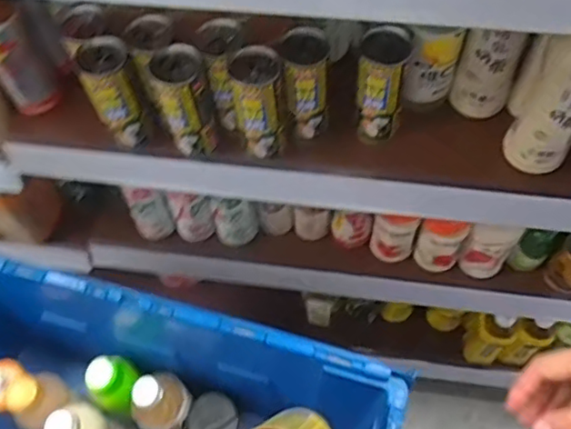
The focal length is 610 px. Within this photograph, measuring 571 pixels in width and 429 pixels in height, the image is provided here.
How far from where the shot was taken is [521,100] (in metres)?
0.679

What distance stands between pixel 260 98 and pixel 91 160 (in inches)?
9.01

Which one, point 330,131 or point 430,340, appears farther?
point 430,340

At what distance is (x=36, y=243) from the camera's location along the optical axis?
99.1 cm

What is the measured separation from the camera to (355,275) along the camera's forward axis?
3.144 feet

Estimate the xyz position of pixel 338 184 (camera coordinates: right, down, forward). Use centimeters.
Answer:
(6.1, -3.4, 69.5)

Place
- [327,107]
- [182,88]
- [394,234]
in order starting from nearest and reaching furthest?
[182,88] → [327,107] → [394,234]

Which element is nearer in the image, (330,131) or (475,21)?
(475,21)

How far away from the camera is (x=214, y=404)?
2.500ft

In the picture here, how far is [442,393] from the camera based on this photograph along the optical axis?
119.3 cm

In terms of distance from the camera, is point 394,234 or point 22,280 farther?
point 394,234

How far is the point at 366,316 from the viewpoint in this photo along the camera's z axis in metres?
1.145

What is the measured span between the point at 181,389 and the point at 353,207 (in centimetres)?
30.9

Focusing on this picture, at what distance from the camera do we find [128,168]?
27.79 inches

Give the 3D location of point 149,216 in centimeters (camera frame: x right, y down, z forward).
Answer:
(-20.6, 0.3, 91.9)

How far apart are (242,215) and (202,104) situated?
0.912 feet

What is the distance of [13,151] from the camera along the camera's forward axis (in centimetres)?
72.0

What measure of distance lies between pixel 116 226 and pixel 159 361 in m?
0.339

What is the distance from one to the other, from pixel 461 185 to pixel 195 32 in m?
0.333

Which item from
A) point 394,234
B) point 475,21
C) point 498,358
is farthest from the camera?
point 498,358

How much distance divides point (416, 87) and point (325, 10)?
10.21 inches

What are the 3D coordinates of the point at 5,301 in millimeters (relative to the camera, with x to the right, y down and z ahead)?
(-337, 104, 729)

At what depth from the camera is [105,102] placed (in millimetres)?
633
